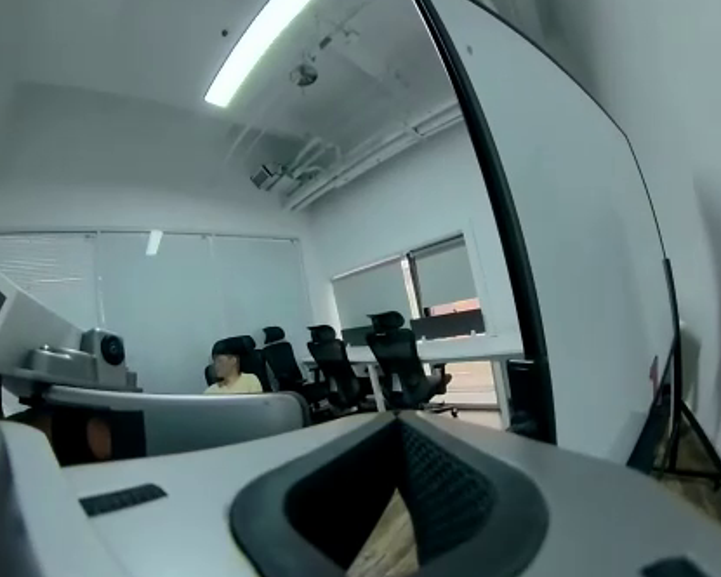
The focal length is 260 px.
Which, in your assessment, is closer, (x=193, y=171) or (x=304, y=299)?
(x=193, y=171)

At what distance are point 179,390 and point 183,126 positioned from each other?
296.7cm

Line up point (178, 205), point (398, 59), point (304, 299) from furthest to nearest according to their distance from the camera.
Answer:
point (304, 299), point (178, 205), point (398, 59)

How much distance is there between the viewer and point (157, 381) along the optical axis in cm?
223.0

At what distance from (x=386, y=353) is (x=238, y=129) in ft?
10.65

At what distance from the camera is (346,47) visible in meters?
1.87

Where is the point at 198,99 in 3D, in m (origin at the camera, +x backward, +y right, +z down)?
(-2.272, -1.788, -1.993)

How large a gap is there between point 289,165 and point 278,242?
1034 mm

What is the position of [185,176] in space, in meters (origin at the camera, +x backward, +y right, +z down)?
(-2.674, -2.061, -1.279)

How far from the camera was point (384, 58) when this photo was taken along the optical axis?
2070 millimetres

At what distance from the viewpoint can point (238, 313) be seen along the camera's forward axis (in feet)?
9.62

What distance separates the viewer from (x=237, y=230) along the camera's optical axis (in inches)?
120.99

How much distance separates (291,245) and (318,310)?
0.97 meters

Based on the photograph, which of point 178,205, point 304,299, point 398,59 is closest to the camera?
point 398,59

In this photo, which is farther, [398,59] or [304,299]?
[304,299]

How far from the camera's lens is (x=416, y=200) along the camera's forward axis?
8.868 ft

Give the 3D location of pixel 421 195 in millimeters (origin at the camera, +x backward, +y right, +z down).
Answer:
(-2651, 635, -998)

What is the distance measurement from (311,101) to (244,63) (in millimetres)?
1429

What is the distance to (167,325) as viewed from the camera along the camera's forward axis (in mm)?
2409

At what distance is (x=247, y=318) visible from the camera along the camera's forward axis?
2993 mm

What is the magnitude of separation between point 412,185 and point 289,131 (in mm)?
1751

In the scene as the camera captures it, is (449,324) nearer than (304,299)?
Yes

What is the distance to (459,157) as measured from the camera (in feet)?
7.56
